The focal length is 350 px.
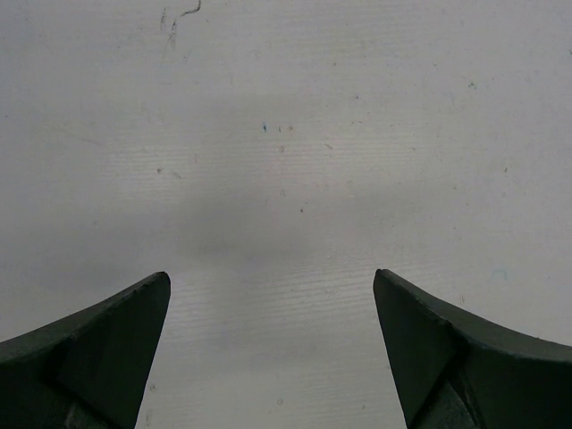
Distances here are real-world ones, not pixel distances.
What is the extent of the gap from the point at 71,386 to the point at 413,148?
0.243m

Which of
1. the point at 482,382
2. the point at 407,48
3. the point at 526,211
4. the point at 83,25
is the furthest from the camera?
the point at 526,211

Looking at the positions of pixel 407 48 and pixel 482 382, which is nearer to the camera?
pixel 482 382

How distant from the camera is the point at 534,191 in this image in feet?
0.891

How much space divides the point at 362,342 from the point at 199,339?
0.120 metres

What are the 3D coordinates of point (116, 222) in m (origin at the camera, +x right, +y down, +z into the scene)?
(-0.119, 0.004, 0.235)

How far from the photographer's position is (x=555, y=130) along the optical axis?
10.63 inches

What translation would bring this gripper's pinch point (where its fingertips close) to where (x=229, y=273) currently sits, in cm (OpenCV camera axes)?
(-3.6, 1.5, 9.9)

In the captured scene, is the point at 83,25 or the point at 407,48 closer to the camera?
the point at 83,25

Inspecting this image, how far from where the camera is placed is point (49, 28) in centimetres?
22.1

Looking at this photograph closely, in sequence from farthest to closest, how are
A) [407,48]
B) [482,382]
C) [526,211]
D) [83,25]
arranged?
[526,211], [407,48], [83,25], [482,382]

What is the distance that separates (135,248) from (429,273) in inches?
8.48

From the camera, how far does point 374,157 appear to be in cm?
25.4

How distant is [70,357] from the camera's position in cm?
7.8

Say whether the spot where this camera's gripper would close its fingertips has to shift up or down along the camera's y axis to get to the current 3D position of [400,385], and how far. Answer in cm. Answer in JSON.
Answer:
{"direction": "down", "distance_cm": 3.2}

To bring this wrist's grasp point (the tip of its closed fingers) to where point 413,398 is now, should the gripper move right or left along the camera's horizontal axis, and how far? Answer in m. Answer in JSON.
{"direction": "right", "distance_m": 0.045}

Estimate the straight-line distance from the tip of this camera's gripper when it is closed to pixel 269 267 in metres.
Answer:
0.103

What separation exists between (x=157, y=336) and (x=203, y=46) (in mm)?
190

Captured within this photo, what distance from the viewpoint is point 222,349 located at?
25.0cm

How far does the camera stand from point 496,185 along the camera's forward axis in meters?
0.267

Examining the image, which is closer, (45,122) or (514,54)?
(45,122)

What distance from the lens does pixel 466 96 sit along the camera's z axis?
259 mm

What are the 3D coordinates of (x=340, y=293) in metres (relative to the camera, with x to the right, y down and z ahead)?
(0.036, 0.056, 0.258)

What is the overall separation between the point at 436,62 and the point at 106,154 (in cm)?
24.2

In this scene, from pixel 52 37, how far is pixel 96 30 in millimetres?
28

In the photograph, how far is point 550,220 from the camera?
0.275 m

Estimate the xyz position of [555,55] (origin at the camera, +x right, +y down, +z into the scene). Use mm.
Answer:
(203, -124, 265)
